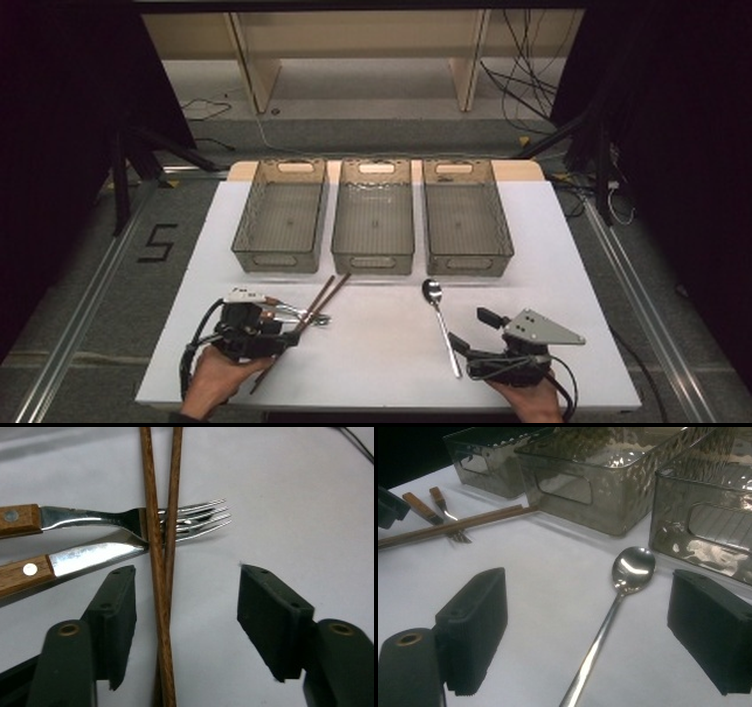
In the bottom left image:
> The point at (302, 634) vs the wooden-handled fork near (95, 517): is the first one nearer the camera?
Yes
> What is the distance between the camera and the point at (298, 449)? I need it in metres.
Around 0.231 m.
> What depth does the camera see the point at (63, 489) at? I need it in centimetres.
I'd estimate 14.0 cm.
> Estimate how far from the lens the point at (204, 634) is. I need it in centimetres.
About 14.0 cm from the camera.
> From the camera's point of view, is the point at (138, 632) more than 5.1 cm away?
Yes
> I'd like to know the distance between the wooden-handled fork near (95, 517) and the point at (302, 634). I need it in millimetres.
103 mm
